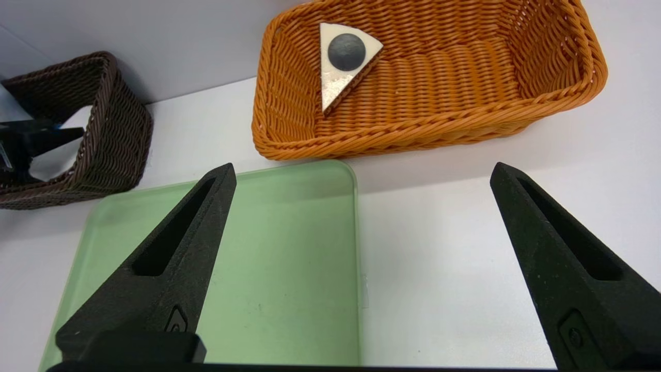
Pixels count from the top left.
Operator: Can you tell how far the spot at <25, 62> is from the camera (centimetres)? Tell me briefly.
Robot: The camera sees the spot at <25, 62> at a depth of 46.0 cm.
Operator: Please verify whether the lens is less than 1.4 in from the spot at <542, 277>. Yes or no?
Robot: no
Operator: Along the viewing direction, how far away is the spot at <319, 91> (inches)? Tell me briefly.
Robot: The camera sees the spot at <319, 91> at a depth of 16.7 in.
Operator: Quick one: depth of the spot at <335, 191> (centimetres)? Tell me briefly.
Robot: The range from the camera to the spot at <335, 191> is 37.0 cm.
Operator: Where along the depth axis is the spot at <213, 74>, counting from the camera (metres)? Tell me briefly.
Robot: The spot at <213, 74> sits 0.486 m from the camera.
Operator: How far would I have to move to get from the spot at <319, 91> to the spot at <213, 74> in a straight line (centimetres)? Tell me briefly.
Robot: Between the spot at <319, 91> and the spot at <213, 74>, the distance is 17.5 cm.
